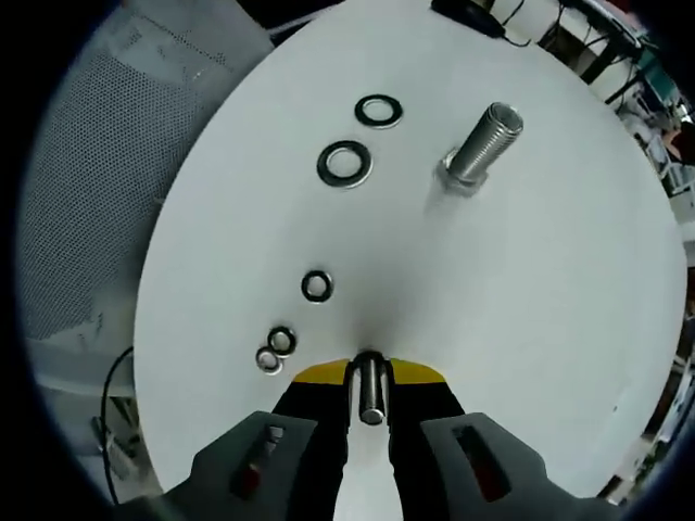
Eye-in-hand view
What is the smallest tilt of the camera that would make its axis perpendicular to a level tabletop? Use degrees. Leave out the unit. 7
